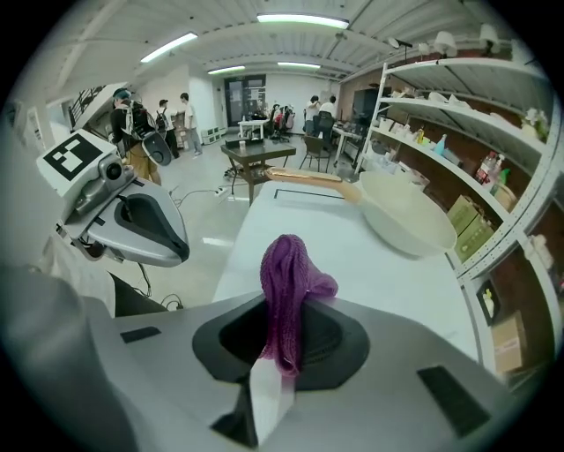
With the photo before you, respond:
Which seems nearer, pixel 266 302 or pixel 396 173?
pixel 266 302

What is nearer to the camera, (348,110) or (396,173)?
(396,173)

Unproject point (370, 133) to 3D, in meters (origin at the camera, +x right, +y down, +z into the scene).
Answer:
(1.283, -1.341, 1.492)

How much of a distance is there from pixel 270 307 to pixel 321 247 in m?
0.197

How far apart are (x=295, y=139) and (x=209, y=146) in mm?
3041

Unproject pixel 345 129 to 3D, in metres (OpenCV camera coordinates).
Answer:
(1.685, -2.557, 2.866)

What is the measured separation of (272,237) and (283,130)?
505.4 centimetres

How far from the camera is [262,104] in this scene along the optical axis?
3.736 metres

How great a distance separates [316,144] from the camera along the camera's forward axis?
191.8cm

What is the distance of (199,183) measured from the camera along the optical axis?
2.046 metres

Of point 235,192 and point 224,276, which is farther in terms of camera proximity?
point 235,192

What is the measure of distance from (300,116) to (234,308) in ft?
19.848

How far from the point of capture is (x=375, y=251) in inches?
10.21

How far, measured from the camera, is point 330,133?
288.0cm

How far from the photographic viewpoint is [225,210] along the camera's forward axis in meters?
1.585

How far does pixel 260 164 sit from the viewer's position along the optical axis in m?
1.651

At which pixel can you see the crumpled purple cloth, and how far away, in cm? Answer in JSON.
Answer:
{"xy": [287, 282], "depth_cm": 9.0}

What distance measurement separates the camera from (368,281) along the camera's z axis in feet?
0.692
